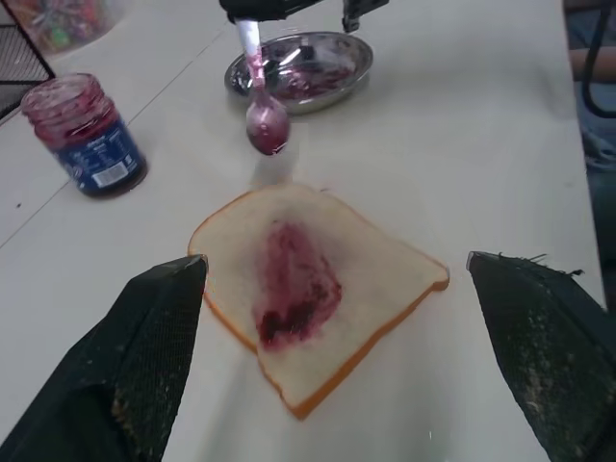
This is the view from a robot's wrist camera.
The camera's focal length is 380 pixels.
Please tell me whether the round steel dish seen at (356, 78) or the slice seen at (318, 299) is farther from the camera.
=> the round steel dish
How far does the camera sit from the spot at pixel (360, 376)?
=> around 186 mm
In the actual world, the spot at pixel (333, 273) is how far from the slice seen at (318, 299)?
=> around 19 mm
How far is the spot at pixel (310, 316) located from the spot at pixel (245, 420)?
=> around 59 mm
Give me the depth of the spot at pixel (333, 273).
=> around 216 mm
If you measured from the camera, how much farther would the spot at pixel (310, 316) be than the spot at pixel (285, 442)?
=> around 29 mm
